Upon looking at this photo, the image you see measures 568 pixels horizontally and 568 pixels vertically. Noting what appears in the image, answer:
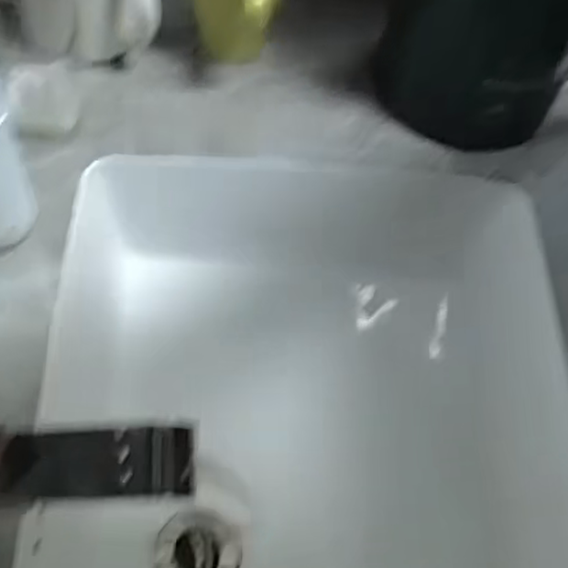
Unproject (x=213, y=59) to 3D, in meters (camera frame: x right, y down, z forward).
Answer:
(-0.058, -0.179, 0.552)

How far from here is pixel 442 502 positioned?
0.505 m

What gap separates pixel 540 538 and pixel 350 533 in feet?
0.434

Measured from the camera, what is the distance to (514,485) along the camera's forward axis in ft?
1.662

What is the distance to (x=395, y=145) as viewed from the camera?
0.518 m

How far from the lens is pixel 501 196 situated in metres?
0.517

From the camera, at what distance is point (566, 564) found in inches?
19.04

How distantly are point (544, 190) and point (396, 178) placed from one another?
111 mm

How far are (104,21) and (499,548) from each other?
0.471 m

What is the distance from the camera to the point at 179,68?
0.536 m

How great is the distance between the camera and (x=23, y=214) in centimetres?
41.5

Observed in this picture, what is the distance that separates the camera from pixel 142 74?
514 mm

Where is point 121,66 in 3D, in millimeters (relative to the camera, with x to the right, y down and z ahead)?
(-128, -169, 532)

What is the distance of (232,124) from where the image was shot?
503 millimetres

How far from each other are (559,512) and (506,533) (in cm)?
4.0

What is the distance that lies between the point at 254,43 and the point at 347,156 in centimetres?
11.1

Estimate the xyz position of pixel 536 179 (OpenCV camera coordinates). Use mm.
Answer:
(184, -76, 527)
